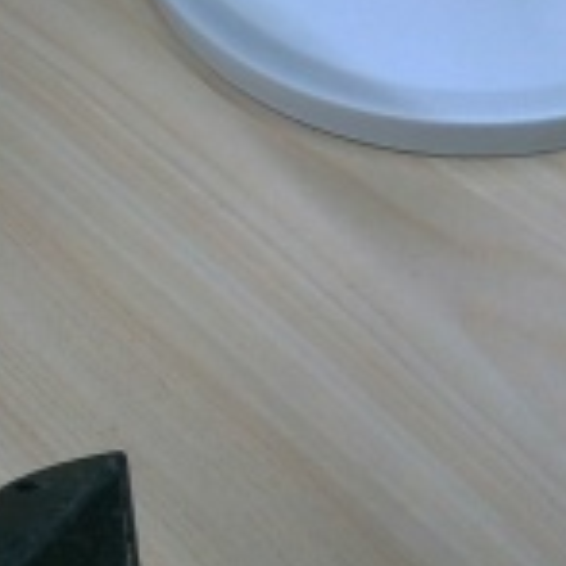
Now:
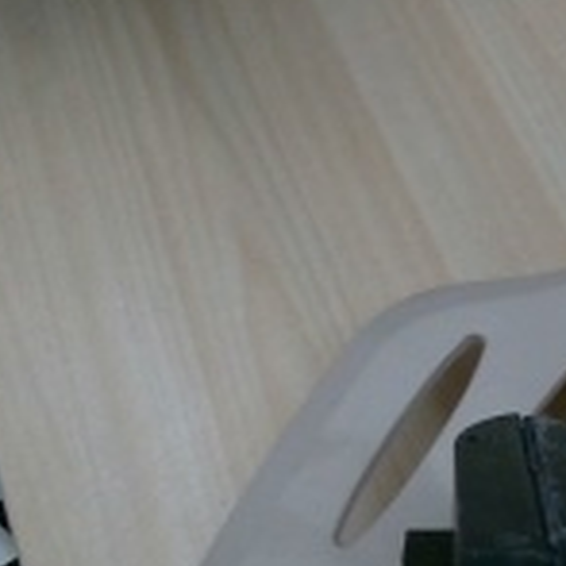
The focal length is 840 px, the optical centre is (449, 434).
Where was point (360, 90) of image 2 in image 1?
out of view
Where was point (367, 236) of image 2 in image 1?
out of view
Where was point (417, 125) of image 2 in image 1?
out of view
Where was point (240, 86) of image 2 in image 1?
out of view
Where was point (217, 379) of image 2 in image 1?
out of view
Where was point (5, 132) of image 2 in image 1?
out of view
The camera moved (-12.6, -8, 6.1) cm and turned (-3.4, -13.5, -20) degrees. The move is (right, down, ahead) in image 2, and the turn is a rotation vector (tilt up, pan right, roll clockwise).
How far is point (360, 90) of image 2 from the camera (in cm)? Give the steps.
Same point in image 1: out of view, so can't triangulate
Depth by eye ~ 20.1 cm
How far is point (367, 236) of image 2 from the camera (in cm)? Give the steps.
Same point in image 1: out of view, so can't triangulate
Depth by eye ~ 18.8 cm
